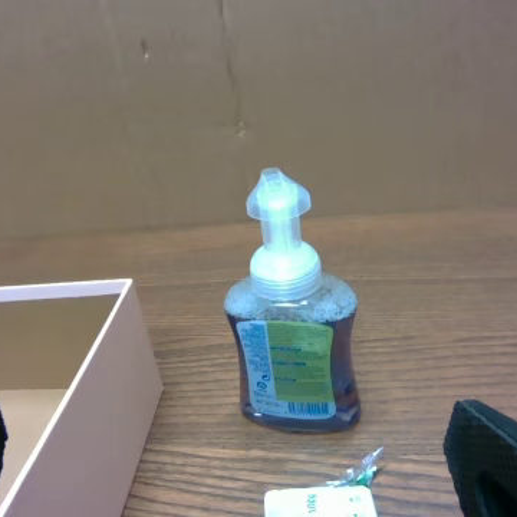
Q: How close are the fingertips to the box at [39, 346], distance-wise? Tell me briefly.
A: Around 0.314 metres to the box at [39, 346].
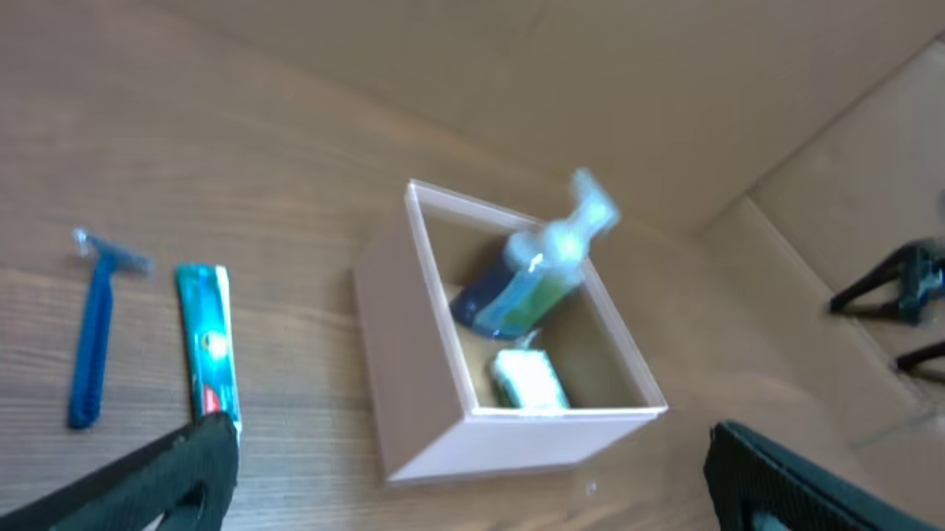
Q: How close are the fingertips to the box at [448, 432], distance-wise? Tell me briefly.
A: Around 0.178 metres to the box at [448, 432].
